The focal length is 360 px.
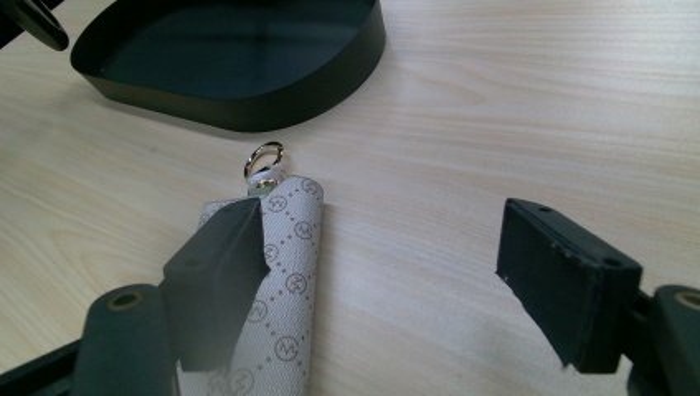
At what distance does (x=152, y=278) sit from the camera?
0.625 feet

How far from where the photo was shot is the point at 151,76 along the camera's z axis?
0.311 m

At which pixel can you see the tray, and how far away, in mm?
(273, 103), 211 mm

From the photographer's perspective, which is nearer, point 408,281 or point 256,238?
point 256,238

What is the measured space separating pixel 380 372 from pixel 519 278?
0.074 m

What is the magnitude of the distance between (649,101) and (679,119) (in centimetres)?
1.5

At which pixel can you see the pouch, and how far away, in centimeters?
(289, 273), 14.5 centimeters

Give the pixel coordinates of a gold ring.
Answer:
(266, 157)

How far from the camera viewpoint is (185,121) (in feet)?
0.856

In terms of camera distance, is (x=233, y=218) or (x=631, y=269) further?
(x=233, y=218)

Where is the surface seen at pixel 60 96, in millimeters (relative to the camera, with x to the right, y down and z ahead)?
(-277, -97, 341)

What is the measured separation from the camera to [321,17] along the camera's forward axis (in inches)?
11.18

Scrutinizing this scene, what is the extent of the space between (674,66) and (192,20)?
0.374m

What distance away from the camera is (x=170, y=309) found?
0.216 feet

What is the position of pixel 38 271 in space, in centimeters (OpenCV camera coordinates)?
(-18.9, 4.5, 21.7)

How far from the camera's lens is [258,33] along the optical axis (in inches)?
11.74

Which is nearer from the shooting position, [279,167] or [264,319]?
[264,319]

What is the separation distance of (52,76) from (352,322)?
0.421 metres

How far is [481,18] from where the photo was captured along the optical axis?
23.6cm

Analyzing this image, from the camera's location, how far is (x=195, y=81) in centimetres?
28.5
